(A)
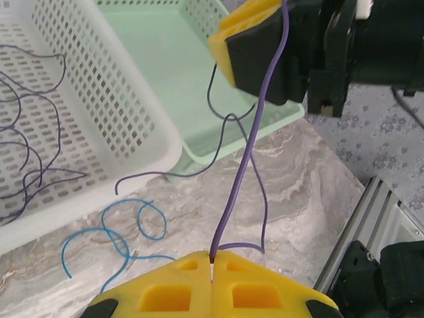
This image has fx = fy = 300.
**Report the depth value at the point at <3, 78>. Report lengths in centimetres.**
Around 34.7 centimetres.

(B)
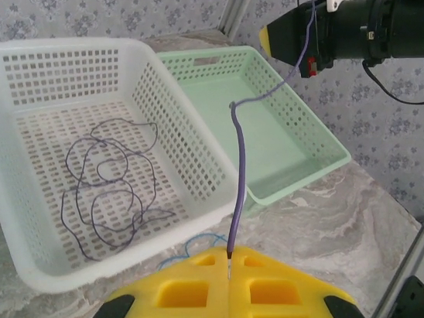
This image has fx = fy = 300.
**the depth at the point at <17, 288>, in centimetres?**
Around 34.9 centimetres.

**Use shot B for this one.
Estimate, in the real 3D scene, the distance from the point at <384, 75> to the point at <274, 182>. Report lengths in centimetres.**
Around 35.8 centimetres.

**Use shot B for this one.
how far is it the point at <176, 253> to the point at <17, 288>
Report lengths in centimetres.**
Around 18.7 centimetres.

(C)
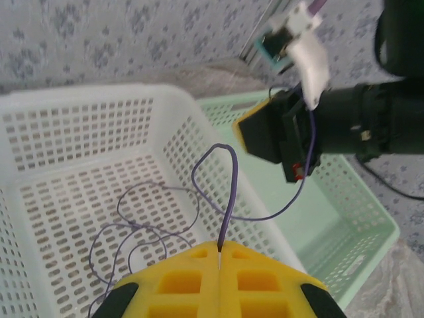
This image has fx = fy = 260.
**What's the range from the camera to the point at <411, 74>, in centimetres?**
Around 16.1 centimetres.

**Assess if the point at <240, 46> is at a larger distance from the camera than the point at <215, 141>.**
Yep.

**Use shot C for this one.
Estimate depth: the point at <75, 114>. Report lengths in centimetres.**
Around 29.2 centimetres.

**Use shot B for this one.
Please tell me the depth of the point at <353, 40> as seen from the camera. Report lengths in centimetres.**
Around 27.7 centimetres.

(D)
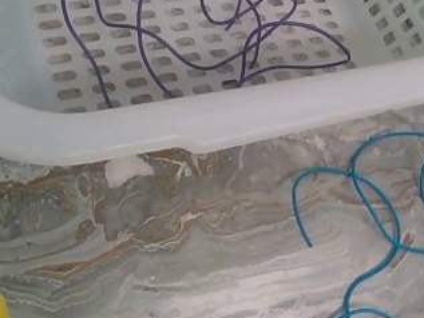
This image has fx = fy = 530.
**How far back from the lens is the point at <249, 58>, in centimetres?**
Around 28.1 centimetres.

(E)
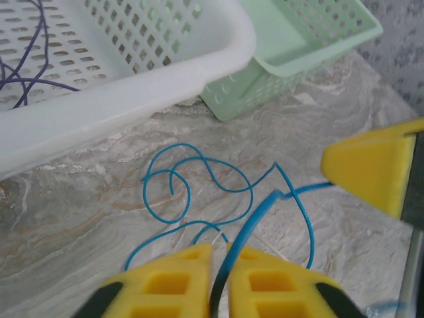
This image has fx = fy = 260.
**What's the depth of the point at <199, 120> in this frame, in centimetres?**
Around 23.9 centimetres.

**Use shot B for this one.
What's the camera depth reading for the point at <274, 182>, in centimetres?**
Around 56.6 centimetres.

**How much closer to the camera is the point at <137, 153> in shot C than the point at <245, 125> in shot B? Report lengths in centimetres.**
24.5 centimetres.

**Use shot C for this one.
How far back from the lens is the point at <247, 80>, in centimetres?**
Around 64.9 centimetres.

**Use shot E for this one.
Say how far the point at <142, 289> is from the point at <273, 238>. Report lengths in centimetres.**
Around 17.3 centimetres.

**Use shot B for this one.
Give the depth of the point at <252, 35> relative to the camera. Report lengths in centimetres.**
Around 85.7 centimetres.

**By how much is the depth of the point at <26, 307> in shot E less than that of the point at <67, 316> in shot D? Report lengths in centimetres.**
8.2 centimetres.

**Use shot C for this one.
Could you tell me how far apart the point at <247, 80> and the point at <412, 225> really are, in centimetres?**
Around 53.0 centimetres.

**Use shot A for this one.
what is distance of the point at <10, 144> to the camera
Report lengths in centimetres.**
Around 31.5 centimetres.

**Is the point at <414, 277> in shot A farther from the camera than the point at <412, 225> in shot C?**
Nope.

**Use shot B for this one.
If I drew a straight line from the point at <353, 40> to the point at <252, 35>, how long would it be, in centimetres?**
Around 62.8 centimetres.

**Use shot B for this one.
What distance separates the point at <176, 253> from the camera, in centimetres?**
Around 43.0 centimetres.

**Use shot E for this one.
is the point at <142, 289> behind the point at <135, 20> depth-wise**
Nope.

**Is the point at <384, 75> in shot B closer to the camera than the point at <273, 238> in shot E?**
Nope.

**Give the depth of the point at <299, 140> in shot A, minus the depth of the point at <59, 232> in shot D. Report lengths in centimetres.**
36.3 centimetres.

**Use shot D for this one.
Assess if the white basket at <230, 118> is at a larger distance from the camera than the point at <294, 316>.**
Nope.

